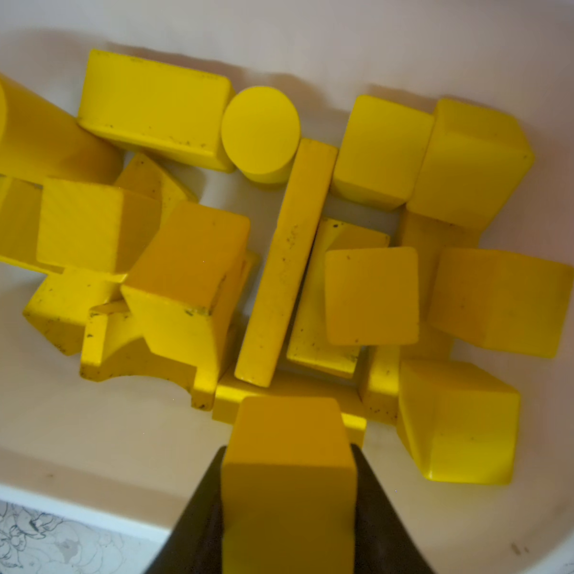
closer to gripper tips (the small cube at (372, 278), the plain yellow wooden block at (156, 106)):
small cube
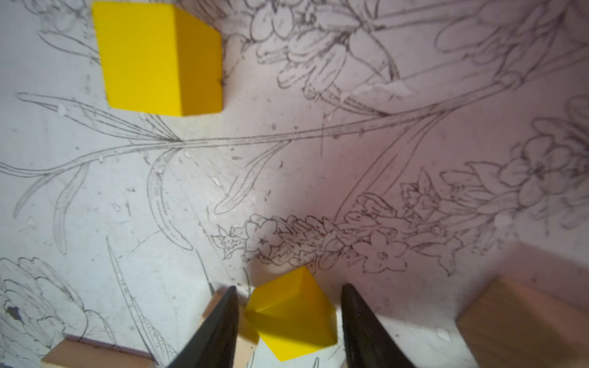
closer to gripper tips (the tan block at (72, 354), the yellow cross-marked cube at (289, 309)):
yellow cross-marked cube
